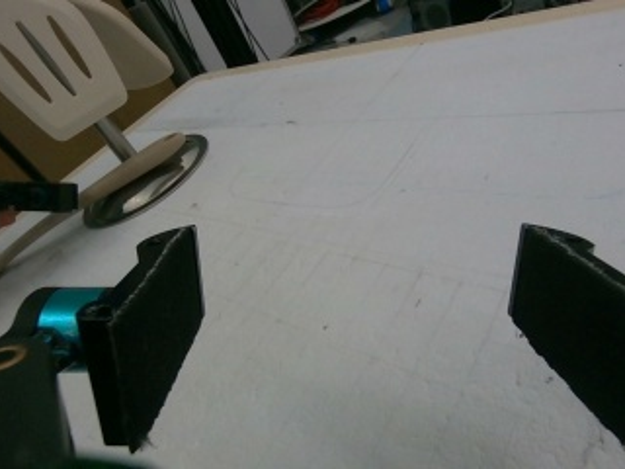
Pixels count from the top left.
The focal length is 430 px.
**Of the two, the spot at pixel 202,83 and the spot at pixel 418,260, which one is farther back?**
the spot at pixel 202,83

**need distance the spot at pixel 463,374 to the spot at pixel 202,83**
58.8cm

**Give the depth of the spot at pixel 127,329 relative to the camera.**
7.0cm

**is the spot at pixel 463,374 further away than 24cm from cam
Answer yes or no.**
no

